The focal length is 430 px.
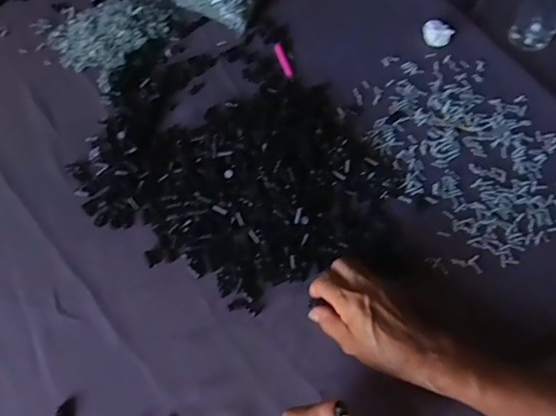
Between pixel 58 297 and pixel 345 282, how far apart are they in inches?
11.90

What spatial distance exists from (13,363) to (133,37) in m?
0.468

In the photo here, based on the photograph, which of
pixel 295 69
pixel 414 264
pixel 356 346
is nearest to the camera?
pixel 356 346

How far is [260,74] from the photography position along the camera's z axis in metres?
0.623

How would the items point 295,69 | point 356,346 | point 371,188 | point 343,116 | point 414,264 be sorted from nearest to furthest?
point 356,346
point 414,264
point 371,188
point 343,116
point 295,69

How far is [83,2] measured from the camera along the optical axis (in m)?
0.711

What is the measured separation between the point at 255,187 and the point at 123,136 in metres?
0.197

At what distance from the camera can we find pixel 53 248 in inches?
19.30

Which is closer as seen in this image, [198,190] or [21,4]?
[198,190]

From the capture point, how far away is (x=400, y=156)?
0.539 metres

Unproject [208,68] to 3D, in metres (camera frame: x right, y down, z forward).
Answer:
(-0.100, -0.202, 0.629)

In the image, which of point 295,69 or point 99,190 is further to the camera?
point 295,69

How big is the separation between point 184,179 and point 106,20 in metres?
0.328

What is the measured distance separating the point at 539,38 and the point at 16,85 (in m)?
0.783

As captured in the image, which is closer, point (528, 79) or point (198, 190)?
point (198, 190)

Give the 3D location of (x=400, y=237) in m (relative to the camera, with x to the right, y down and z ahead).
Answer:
(0.137, 0.033, 0.483)

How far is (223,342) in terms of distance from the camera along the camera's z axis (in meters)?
0.433

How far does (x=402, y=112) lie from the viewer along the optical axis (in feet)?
1.887

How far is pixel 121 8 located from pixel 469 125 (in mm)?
541

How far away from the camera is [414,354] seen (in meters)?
0.364

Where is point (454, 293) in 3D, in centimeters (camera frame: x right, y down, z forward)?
(18.4, 8.9, 45.2)

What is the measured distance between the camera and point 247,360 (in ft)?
1.385

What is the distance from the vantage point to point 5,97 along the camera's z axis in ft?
1.990
